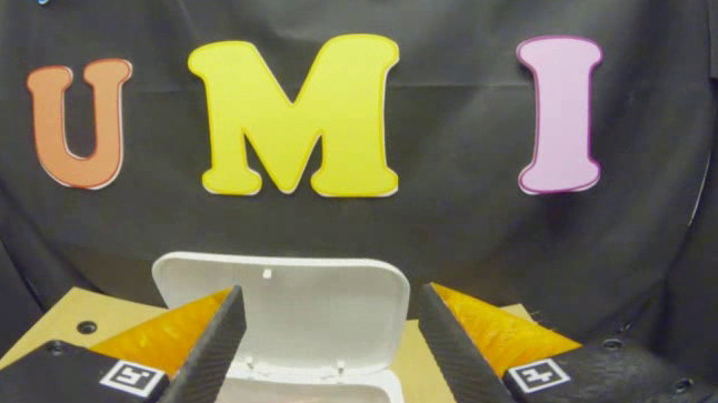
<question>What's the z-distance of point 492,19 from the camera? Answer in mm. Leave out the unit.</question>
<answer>477</answer>
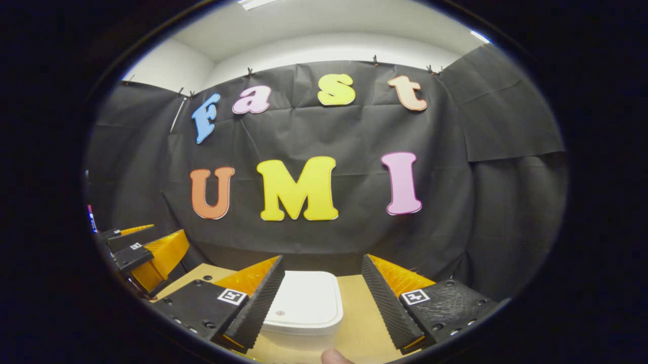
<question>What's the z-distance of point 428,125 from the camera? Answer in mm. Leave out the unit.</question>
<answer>610</answer>
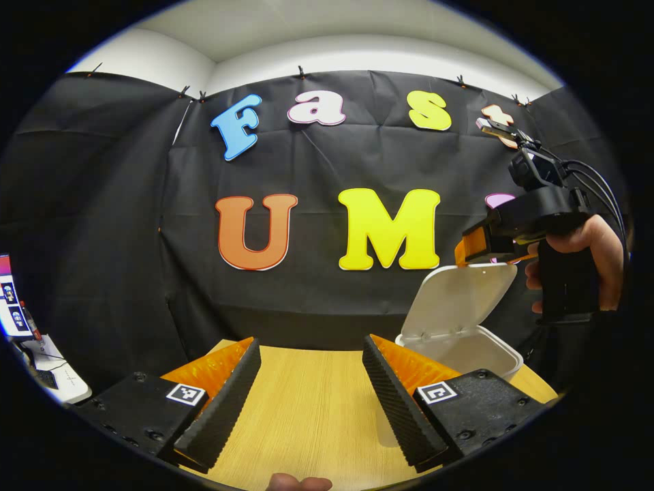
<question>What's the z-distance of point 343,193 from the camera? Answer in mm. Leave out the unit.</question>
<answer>657</answer>
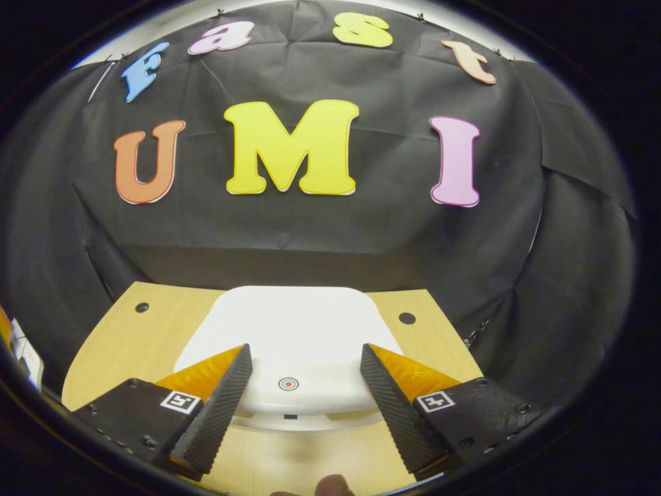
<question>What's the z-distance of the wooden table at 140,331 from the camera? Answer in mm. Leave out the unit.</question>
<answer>411</answer>
